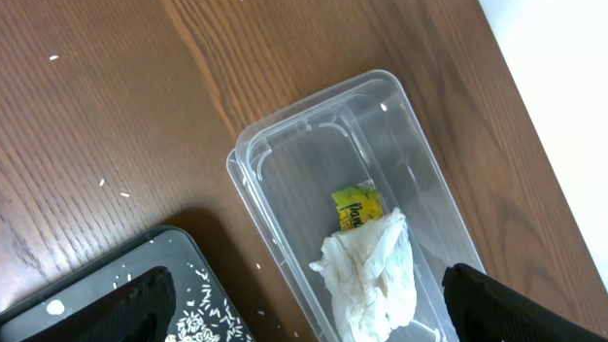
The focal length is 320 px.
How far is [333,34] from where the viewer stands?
34.0cm

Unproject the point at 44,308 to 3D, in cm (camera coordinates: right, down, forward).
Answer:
(-21.3, 11.3, 25.8)

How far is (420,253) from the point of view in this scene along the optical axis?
0.350 meters

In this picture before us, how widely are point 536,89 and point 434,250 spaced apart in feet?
0.800

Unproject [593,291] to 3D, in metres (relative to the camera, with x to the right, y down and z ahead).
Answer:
(0.399, 0.166, 0.426)

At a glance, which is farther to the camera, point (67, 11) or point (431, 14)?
point (431, 14)

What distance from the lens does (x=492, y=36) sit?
1.313 ft

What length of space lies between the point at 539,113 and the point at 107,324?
0.491m

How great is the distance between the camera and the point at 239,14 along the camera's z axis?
31.3 cm

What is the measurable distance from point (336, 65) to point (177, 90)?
0.164 m

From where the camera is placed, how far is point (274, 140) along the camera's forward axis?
31.4cm

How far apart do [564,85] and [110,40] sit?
0.482 m

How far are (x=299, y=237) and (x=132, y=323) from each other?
24.6 centimetres

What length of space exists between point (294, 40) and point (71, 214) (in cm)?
26.3

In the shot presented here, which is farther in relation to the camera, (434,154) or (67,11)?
(434,154)

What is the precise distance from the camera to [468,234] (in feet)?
1.217

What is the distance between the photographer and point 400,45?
1.189 ft

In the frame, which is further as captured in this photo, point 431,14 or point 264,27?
point 431,14

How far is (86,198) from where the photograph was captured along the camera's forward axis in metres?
0.272

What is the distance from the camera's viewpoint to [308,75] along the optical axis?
330 millimetres

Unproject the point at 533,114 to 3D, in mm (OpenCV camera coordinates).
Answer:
(300, -74, 405)
